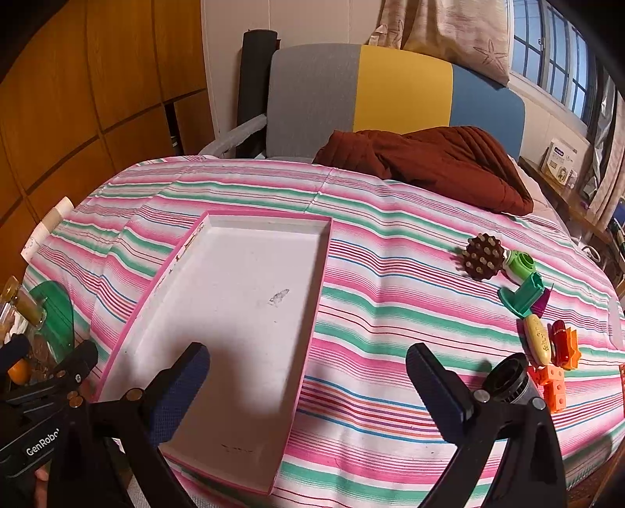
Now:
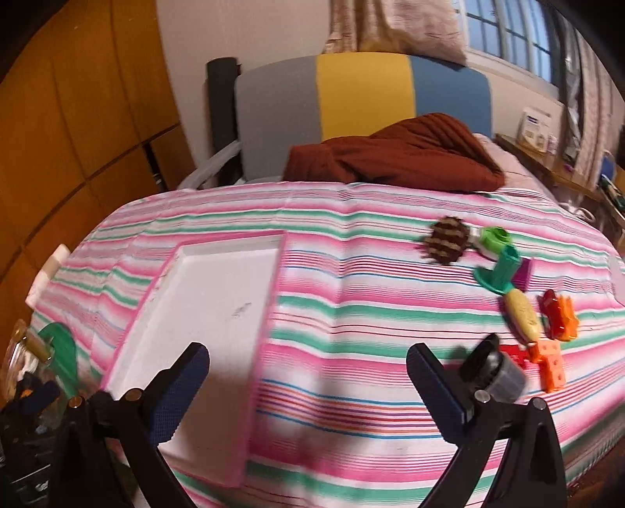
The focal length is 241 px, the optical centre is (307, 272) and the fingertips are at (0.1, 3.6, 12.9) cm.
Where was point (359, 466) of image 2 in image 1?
[394, 468]
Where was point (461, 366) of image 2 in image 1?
[485, 379]
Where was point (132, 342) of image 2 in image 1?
[143, 317]
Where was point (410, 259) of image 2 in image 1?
[446, 269]
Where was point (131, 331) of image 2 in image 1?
[144, 305]
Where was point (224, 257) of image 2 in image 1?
[258, 235]
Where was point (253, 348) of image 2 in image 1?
[294, 341]
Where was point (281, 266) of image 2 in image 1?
[327, 255]
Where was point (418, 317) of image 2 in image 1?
[452, 327]
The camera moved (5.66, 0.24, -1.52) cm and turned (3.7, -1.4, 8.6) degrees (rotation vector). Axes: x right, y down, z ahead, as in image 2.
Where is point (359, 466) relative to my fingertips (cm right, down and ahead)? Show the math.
Match in image 1: (394, 468)
Lens distortion: too large to triangulate
Depth by eye ≈ 14.1 cm
Right of the camera ≈ 4.2 cm
Down from the camera ≈ 15.3 cm
Offset = (right, down, depth) − fingertips = (4.2, 15.3, 14.1) − (0.1, 3.6, 12.9) = (4.1, 11.7, 1.2) cm
Between the fingers? no
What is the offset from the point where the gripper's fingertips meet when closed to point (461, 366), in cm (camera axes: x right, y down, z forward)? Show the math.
Match in image 1: (485, 379)
Lens distortion: too large to triangulate
Depth by eye ≈ 17.4 cm
Right of the camera ≈ 14.0 cm
Down from the camera ≈ 8.5 cm
Offset = (right, down, depth) − fingertips = (14.0, 8.5, 17.4) − (0.1, 3.6, 12.9) = (13.9, 4.9, 4.5) cm
Between the fingers? no
